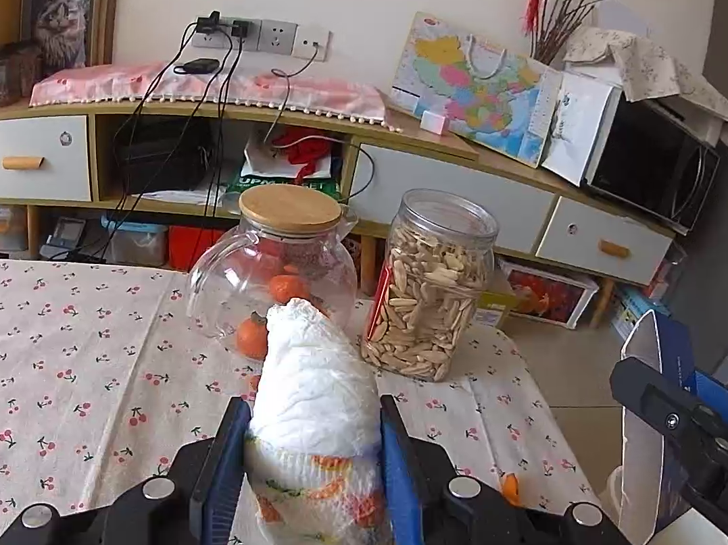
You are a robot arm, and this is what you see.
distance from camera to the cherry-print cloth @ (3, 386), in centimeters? 27.4 cm.
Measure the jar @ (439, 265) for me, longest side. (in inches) 6.5 in.
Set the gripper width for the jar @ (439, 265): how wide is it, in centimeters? 8.2 cm.
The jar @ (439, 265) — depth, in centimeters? 31.4 cm.
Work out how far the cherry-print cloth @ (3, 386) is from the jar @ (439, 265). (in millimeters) 373 mm.
